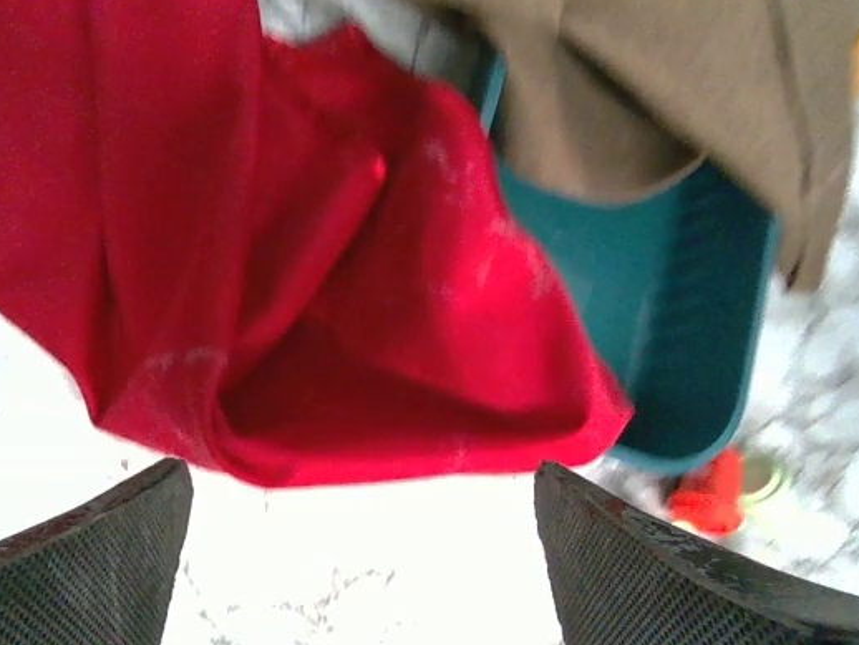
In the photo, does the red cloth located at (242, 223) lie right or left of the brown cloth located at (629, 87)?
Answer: Left.
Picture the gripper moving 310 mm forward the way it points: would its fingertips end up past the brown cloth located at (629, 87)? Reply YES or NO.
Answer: YES.
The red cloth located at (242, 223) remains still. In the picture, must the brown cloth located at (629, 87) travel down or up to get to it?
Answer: Down.
